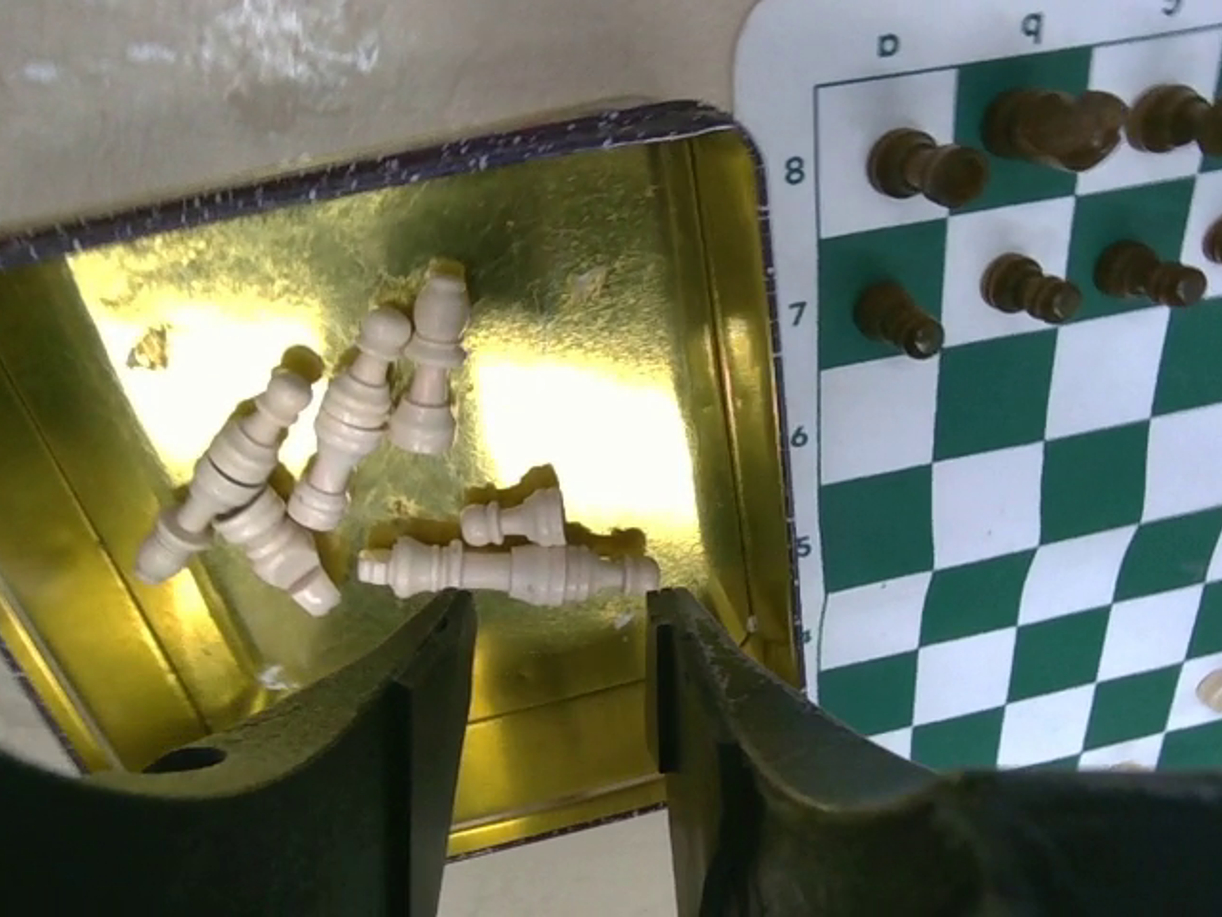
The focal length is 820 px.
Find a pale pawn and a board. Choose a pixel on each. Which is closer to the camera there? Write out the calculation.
Pale pawn: pixel (356, 402), depth ≈ 19.2 cm
Board: pixel (1104, 501), depth ≈ 26.6 cm
Compare the depths: 19.2 < 26.6
Answer: pale pawn
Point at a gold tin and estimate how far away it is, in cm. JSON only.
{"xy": [42, 362], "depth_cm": 19.0}
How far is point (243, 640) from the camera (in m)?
0.23
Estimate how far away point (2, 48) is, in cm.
16.7
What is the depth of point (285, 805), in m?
0.06
